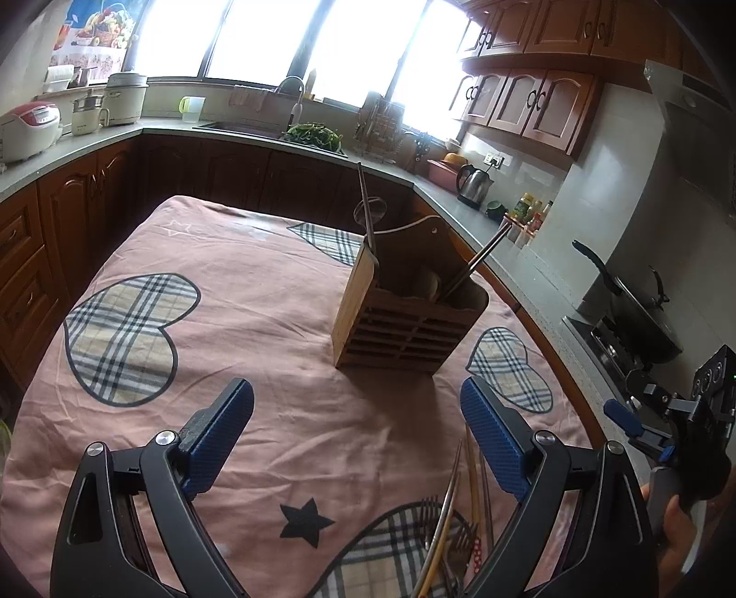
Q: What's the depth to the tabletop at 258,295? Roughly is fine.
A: The camera is 37 centimeters from the tabletop at 258,295.
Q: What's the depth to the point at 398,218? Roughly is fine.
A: The camera is 142 centimeters from the point at 398,218.
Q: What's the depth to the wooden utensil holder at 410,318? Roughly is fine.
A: The camera is 29 centimeters from the wooden utensil holder at 410,318.
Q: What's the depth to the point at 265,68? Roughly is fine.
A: The camera is 138 centimeters from the point at 265,68.
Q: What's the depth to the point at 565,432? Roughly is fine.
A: The camera is 34 centimeters from the point at 565,432.
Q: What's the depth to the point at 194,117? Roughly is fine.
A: The camera is 119 centimeters from the point at 194,117.
